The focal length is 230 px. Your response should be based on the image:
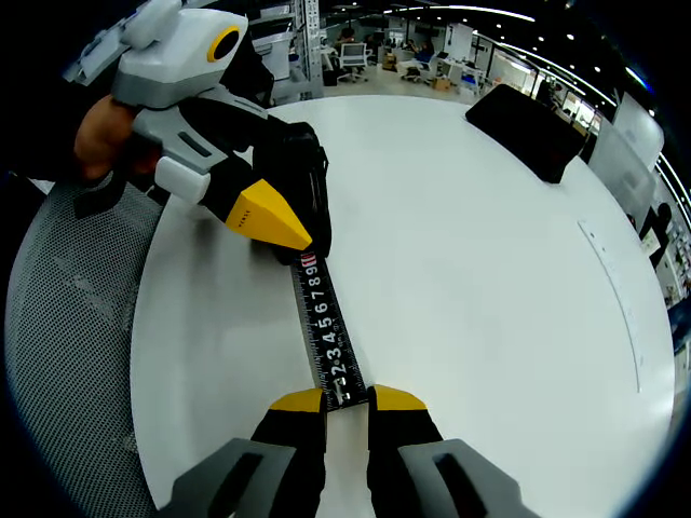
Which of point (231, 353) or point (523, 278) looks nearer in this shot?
point (231, 353)

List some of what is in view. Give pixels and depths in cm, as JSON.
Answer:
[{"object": "blade", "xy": [322, 325], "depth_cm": 13.3}]

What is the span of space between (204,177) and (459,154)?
0.971 feet

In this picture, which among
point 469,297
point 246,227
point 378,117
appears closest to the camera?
point 246,227

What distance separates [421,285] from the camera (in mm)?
159

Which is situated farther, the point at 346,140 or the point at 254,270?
the point at 346,140

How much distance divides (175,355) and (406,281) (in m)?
0.19

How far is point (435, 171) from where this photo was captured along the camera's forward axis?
227mm

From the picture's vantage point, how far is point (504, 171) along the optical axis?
0.24m

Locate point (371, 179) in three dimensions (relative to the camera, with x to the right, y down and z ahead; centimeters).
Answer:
(2.4, -9.5, 21.5)

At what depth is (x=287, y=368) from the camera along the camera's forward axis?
0.14 metres

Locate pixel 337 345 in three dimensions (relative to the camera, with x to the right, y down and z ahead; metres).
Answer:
(-0.006, 0.038, 0.118)

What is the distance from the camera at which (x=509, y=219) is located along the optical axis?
197 millimetres

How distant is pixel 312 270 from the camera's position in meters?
0.16

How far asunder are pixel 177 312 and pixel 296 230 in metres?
0.13

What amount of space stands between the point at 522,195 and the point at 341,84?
3723mm

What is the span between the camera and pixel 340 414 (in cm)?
11.8

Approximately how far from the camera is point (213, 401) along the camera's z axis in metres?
0.12
